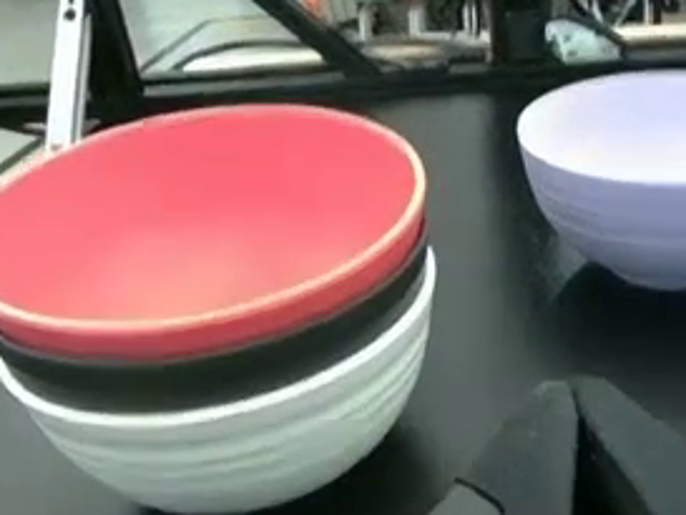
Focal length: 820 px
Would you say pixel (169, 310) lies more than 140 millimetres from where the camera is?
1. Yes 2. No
1. Yes
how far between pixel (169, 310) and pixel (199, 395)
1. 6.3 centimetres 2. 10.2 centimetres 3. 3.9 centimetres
2. 10.2 centimetres
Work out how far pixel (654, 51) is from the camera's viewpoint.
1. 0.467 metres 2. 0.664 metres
2. 0.664 metres
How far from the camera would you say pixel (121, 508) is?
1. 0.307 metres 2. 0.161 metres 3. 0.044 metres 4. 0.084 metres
1. 0.307 metres
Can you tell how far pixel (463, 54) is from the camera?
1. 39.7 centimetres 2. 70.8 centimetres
2. 70.8 centimetres
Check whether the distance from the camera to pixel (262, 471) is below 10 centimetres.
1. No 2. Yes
1. No
